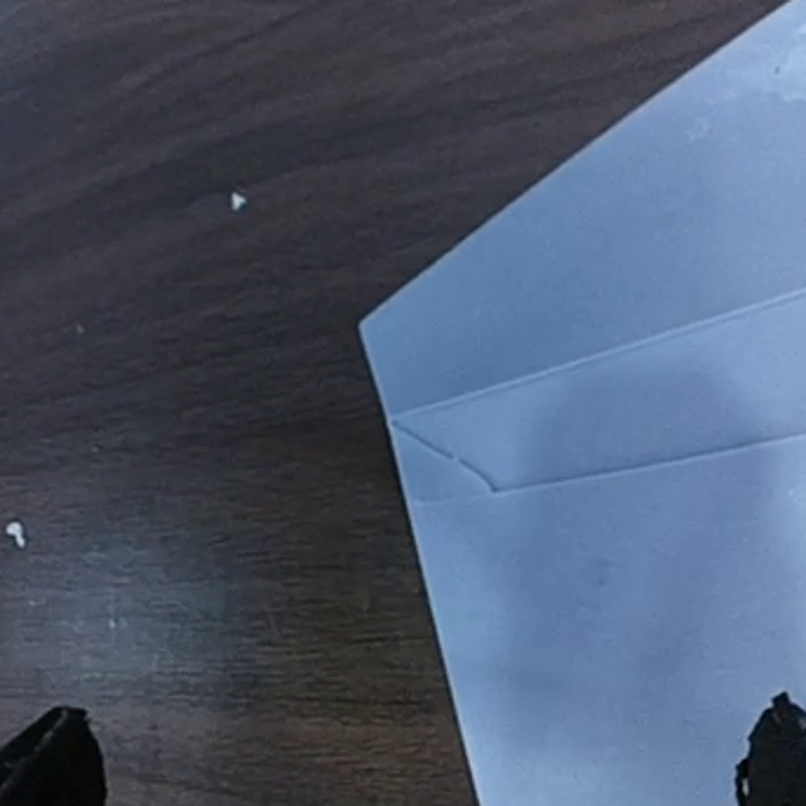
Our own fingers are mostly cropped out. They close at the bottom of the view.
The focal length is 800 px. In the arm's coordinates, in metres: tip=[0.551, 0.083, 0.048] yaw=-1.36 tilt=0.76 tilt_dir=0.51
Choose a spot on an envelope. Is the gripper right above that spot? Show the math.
Envelope: pixel (767, 407)
Where the gripper would land: (473, 729)
Offset right in the image ≈ 0.051 m
Offset up in the image ≈ 0.051 m
Image right, in the arm's axes = (cos(yaw), sin(yaw)) = (cos(-1.36), sin(-1.36)) = (0.209, -0.978)
Image up, in the arm's axes = (-sin(yaw), cos(yaw)) = (0.978, 0.209)
Move = offset right × image right + offset up × image up = 0.051 × (0.209, -0.978) + 0.051 × (0.978, 0.209) = (0.061, -0.039) m
Goal = tip + move = (0.551, 0.083) + (0.061, -0.039) = (0.612, 0.044) m
Distance to move = √(0.061² + (-0.039)²) = 0.072 m
Lined up (within 0.02 m)? 0.072 ≥ 0.02, so no
